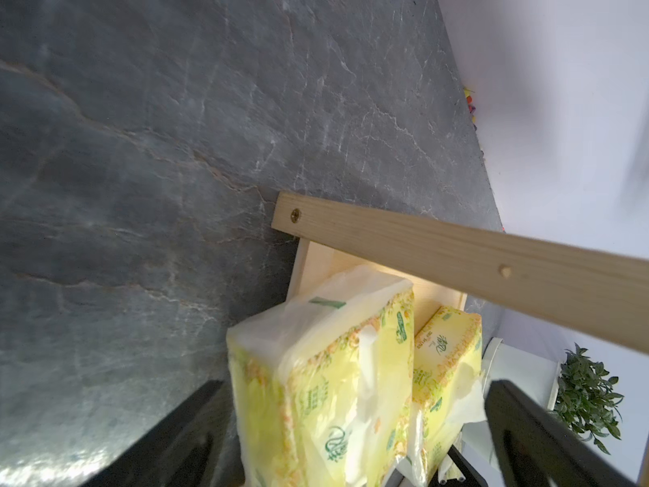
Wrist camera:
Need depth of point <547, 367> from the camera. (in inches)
Roughly 21.1in
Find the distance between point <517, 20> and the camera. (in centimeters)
Roughly 22.3cm
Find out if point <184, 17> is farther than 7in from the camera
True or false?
False
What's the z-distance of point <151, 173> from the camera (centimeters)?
Roughly 11.2cm
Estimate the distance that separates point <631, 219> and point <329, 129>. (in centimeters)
Roughly 53.0cm
